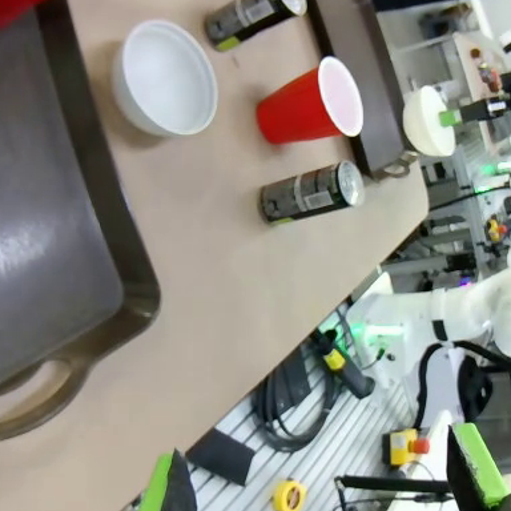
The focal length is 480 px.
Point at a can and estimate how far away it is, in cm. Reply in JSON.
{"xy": [277, 0], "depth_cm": 45.9}
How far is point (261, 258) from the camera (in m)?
0.555
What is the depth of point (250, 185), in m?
0.558
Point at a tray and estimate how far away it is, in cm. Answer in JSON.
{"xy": [11, 260], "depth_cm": 30.4}
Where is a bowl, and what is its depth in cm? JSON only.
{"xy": [164, 80], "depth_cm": 44.7}
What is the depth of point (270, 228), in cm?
58.0
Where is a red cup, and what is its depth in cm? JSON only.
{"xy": [318, 107], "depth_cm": 52.0}
